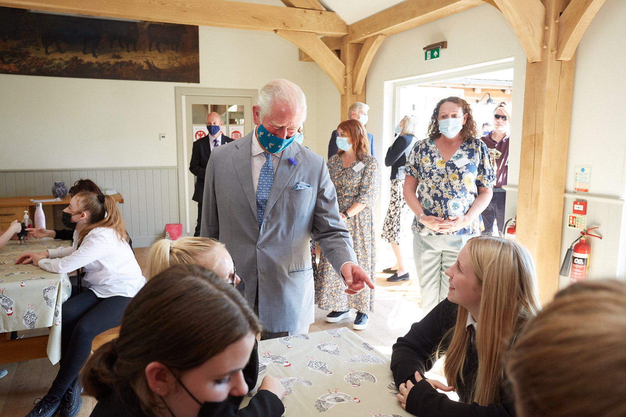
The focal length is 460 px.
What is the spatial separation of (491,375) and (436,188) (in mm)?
1638

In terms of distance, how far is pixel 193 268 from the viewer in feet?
2.95

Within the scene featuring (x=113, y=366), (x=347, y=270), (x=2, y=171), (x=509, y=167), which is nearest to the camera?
(x=113, y=366)

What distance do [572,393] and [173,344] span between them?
59 centimetres

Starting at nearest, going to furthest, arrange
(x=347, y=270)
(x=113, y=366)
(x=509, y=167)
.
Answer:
(x=113, y=366)
(x=347, y=270)
(x=509, y=167)

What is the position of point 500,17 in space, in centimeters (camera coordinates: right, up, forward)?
(145, 148, 355)

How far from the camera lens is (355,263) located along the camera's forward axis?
1.73 m

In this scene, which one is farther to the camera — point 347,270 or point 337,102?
point 337,102

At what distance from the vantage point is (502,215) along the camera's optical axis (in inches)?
157

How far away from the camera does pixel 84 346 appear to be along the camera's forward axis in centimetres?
238

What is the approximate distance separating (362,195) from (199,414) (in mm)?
2680

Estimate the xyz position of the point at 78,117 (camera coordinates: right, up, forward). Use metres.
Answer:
(-3.05, 1.19, 5.98)

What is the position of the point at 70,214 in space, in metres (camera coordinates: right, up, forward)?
(-1.40, -0.03, 2.67)

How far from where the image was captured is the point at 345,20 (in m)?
5.27

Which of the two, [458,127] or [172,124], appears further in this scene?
[172,124]

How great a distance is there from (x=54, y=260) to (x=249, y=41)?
505 cm

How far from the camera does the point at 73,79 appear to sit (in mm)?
5918

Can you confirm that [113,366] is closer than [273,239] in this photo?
Yes

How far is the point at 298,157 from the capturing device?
186cm

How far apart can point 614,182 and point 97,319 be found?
3.10m

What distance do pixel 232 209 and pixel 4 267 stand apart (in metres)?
1.49

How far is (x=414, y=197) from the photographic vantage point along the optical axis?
9.57 ft

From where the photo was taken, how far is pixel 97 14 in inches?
173
